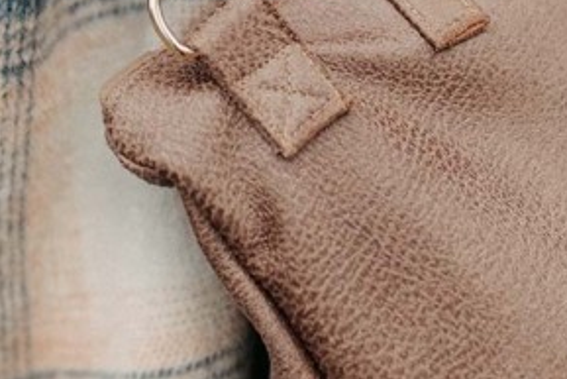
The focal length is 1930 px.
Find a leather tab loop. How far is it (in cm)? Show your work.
Location: (269, 71)
Endpoints: (220, 10), (316, 134)
Apparent size = √((316 − 220)² + (134 − 10)²) = 157 px
Real size ≈ 3.1 cm
Depth = focal length × real size / apparent size = 1930 × 3.1 / 157 = 38.1 cm
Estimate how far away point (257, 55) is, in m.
0.388
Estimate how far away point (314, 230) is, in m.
0.382
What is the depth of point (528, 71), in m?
0.411
